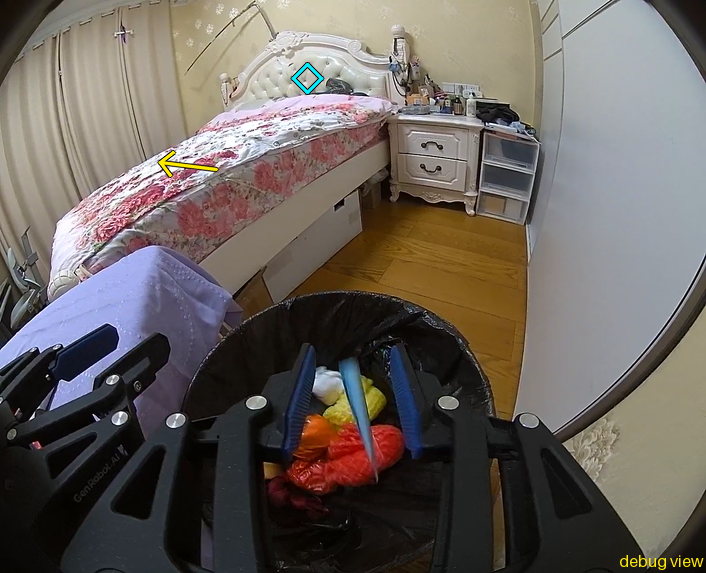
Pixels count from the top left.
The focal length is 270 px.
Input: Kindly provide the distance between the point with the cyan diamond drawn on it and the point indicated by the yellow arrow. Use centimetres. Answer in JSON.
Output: {"answer_cm": 131.2}
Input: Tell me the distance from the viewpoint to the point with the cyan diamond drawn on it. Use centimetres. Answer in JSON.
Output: {"answer_cm": 162.7}
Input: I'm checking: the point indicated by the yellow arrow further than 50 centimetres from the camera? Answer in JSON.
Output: {"answer": true}
